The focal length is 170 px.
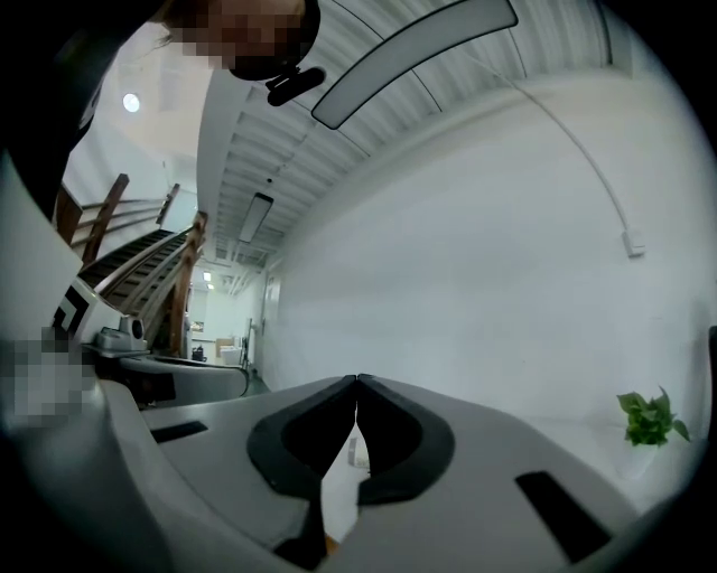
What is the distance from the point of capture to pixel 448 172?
78.7 centimetres

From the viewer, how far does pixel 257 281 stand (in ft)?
13.500

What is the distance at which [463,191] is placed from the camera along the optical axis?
0.714 meters

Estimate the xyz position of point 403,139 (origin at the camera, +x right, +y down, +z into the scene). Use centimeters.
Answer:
(37.1, -123.1, 111.3)

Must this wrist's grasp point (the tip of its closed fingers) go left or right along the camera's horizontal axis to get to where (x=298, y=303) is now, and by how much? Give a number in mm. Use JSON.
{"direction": "left", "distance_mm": 664}

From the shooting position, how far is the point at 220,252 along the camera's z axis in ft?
11.291

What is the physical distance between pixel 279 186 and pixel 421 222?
1.862 m

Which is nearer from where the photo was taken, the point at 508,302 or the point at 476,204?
the point at 508,302

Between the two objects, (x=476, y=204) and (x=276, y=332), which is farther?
(x=276, y=332)

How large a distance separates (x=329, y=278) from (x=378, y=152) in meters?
1.259

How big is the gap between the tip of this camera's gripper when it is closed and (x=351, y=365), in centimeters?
104.4

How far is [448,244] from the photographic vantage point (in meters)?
0.739

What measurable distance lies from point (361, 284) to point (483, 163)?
3.295 feet

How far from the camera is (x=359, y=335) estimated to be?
1050 millimetres

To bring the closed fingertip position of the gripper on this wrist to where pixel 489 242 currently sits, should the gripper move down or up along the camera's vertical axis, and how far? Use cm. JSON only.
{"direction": "up", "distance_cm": 24.7}

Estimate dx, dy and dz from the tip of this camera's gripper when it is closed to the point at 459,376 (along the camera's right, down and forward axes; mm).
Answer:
(415, 304, 477)

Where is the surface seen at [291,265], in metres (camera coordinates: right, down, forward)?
(-0.926, -0.312, 2.248)

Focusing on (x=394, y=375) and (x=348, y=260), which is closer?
(x=394, y=375)

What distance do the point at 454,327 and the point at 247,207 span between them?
2.913m

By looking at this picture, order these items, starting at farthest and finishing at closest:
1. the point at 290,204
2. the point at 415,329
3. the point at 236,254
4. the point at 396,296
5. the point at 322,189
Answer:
the point at 236,254
the point at 290,204
the point at 322,189
the point at 396,296
the point at 415,329

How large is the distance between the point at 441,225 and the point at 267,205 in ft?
5.844

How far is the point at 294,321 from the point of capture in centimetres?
182.9

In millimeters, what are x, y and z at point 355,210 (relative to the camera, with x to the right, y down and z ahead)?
(-27, -659, 1371)

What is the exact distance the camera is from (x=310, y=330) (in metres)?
1.509

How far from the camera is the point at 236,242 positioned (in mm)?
2710

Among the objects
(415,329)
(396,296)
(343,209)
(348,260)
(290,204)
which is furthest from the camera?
(290,204)

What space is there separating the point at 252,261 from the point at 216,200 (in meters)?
2.114
